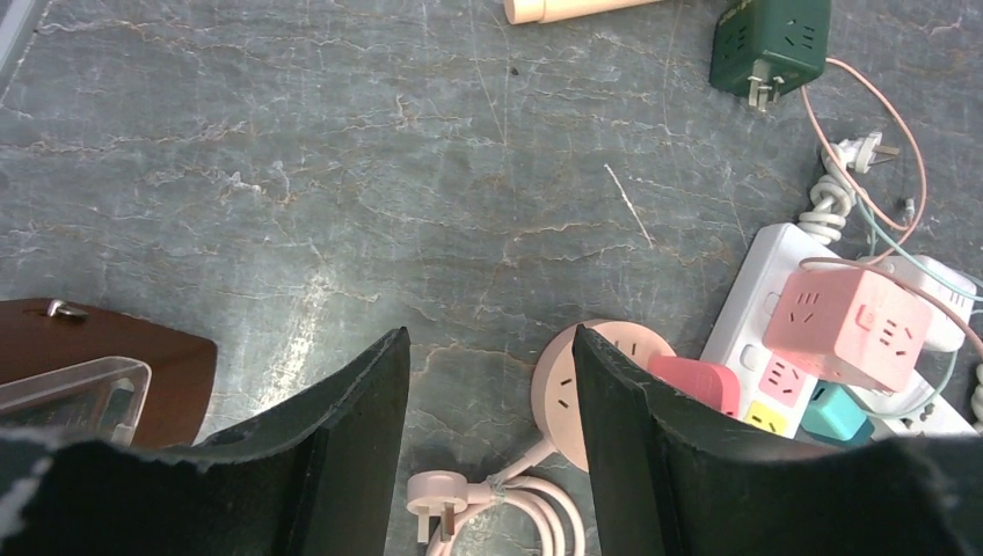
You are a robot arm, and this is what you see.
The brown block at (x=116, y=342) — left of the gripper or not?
yep
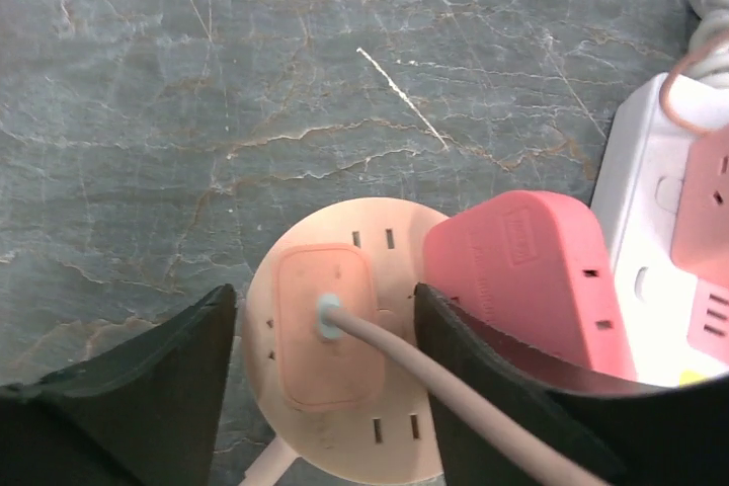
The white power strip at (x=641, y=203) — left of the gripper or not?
nope
